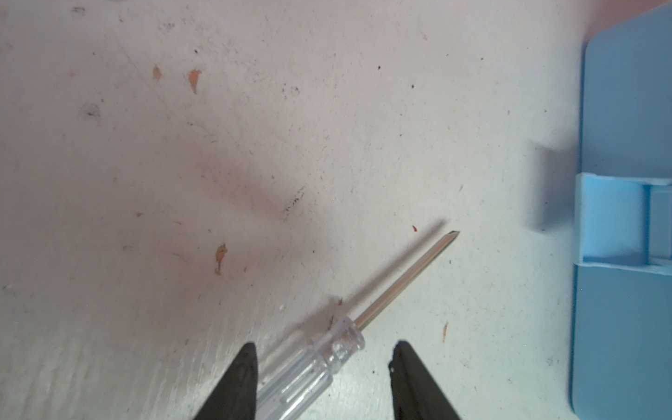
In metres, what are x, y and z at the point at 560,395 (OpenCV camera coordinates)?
(0.146, 0.113, 0.219)

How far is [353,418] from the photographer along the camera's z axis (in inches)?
5.82

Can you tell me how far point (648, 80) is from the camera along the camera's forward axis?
18.6 cm

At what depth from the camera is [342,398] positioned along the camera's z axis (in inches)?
5.71

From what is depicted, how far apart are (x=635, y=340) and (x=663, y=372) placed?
1.6 cm

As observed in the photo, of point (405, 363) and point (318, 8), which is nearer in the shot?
point (405, 363)

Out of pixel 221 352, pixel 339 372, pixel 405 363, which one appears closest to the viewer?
pixel 405 363

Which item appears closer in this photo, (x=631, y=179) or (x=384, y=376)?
(x=384, y=376)

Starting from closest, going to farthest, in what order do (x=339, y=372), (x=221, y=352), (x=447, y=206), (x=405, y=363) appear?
(x=405, y=363) < (x=221, y=352) < (x=339, y=372) < (x=447, y=206)

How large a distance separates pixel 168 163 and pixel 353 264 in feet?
0.285

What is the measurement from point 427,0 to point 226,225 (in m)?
0.147

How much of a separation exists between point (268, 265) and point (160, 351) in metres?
0.046

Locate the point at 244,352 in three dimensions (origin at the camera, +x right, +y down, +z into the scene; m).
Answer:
(-0.026, 0.037, 0.090)

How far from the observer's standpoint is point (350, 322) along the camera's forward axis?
145 mm

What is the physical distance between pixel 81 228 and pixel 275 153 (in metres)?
0.071

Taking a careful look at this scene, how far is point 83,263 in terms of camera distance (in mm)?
100

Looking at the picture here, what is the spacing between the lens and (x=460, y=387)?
0.585 feet

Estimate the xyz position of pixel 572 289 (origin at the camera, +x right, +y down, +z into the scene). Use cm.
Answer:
(15.9, 4.9, 22.1)

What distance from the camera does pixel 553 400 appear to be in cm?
21.5

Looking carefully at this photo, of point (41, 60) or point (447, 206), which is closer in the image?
point (41, 60)

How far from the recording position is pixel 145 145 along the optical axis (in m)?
0.106

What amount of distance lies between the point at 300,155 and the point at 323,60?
0.042 m

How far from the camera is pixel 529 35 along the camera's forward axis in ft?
0.642
